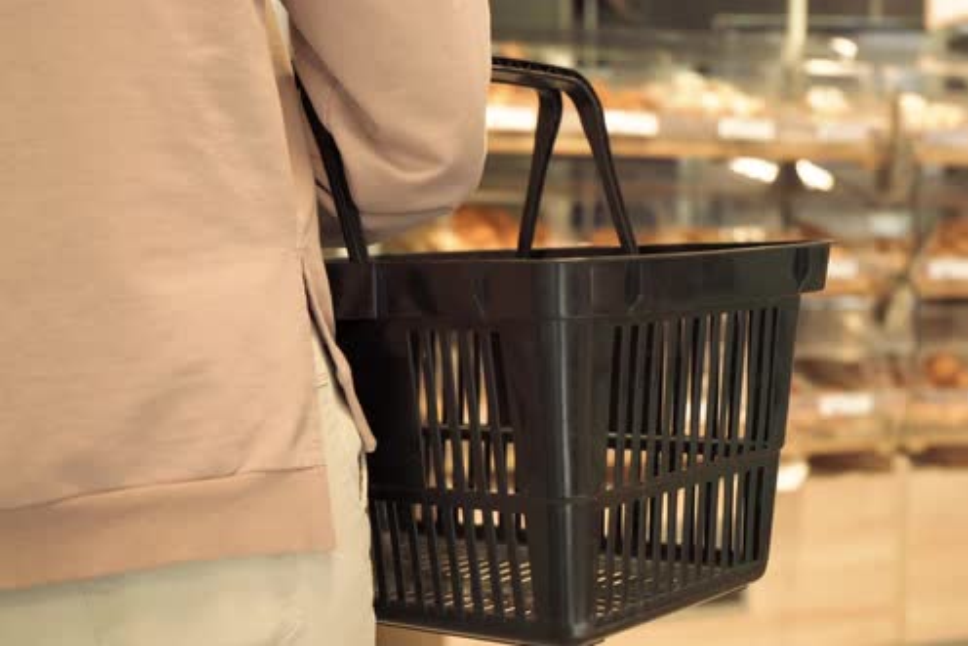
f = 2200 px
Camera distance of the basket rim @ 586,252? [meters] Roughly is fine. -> Approximately 1.8 m
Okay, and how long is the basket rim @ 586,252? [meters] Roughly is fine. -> Approximately 0.4 m
